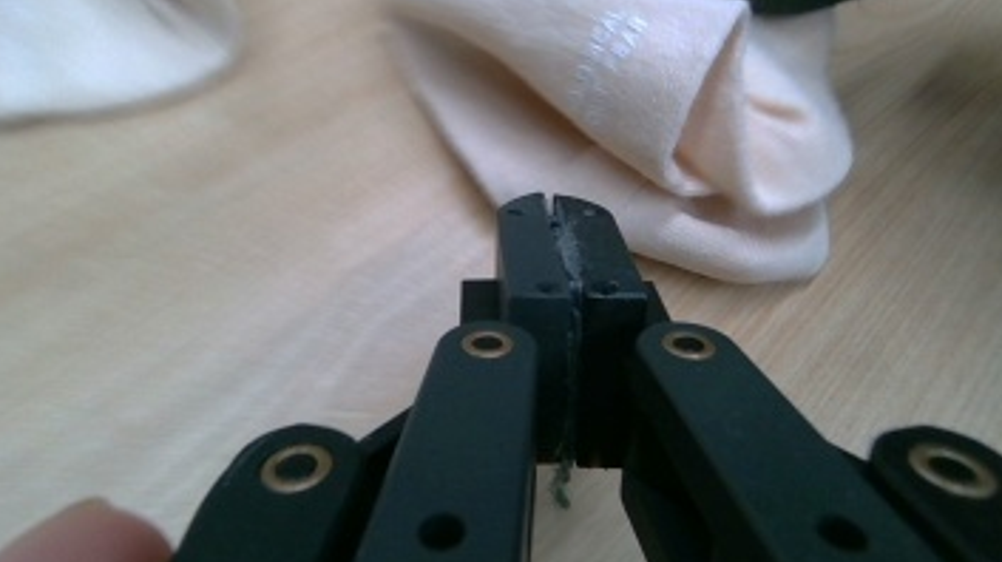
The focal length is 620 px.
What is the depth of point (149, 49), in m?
0.132
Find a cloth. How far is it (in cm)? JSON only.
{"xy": [611, 89], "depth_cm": 11.6}
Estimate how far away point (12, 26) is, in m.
0.122
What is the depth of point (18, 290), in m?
0.105
